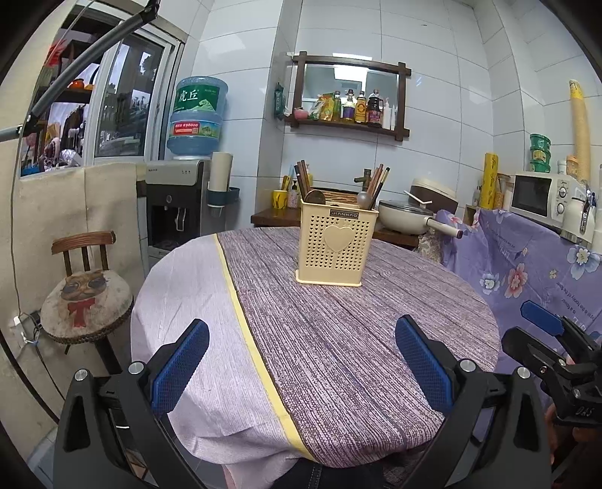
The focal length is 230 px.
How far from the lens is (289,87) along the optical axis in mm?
1215

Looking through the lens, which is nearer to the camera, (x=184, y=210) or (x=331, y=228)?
(x=331, y=228)

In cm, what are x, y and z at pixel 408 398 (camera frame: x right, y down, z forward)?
(11.5, 15.7, 19.3)

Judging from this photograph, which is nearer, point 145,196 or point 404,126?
point 145,196

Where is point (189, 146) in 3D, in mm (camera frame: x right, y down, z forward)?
(-497, -467, 854)

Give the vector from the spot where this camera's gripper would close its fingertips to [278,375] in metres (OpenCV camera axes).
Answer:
(-0.025, 0.098, 0.091)

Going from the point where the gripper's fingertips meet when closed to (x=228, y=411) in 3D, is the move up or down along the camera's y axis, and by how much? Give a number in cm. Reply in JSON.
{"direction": "down", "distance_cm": 11.1}

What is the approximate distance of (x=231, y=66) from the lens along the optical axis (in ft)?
2.910

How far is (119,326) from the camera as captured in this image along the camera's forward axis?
1.325 feet

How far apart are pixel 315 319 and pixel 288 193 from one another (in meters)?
1.084

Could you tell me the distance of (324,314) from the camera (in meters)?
0.349

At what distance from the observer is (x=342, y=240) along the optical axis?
0.416m

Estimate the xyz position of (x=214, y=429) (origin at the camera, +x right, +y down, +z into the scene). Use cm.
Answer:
(-8.1, 16.4, 15.5)

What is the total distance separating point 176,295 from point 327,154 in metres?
1.265

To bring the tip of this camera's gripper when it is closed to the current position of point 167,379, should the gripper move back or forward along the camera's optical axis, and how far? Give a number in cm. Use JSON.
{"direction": "back", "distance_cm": 6.6}

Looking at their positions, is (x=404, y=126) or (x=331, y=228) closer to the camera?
(x=331, y=228)

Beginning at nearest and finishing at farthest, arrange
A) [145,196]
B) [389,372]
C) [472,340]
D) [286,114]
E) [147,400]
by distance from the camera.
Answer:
[147,400], [389,372], [472,340], [145,196], [286,114]

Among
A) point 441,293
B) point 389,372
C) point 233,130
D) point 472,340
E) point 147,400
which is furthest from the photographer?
point 233,130

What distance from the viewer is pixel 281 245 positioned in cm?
64.6

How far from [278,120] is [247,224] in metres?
0.642

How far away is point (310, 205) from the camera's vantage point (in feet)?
1.284

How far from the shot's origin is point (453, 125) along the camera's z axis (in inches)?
43.64

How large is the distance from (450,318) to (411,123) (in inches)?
51.99

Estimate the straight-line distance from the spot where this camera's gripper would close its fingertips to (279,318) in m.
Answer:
0.206

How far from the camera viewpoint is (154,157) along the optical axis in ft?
3.051

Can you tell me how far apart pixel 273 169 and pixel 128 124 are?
33.72 inches

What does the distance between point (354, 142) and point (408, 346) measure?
4.682 ft
